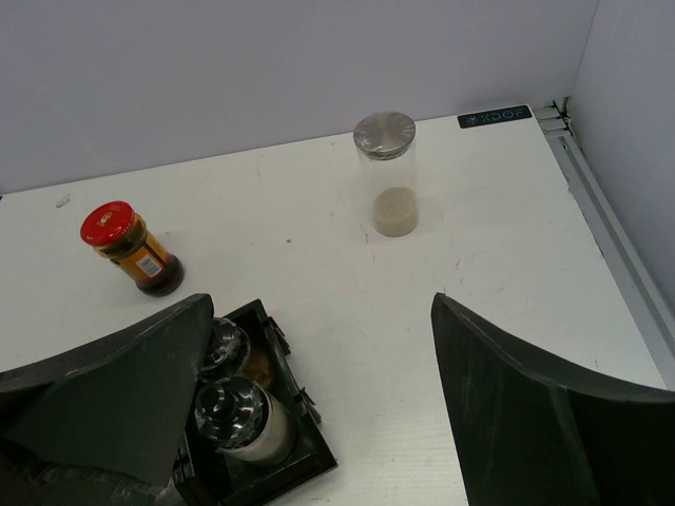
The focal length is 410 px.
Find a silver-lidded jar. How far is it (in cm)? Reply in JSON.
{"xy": [249, 426], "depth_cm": 33.7}
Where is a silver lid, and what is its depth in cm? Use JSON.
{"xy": [383, 136], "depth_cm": 44.7}
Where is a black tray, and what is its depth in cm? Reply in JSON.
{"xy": [209, 479], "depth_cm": 37.8}
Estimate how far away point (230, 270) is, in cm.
58.1
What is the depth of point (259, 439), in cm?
35.2
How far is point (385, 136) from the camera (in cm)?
44.6
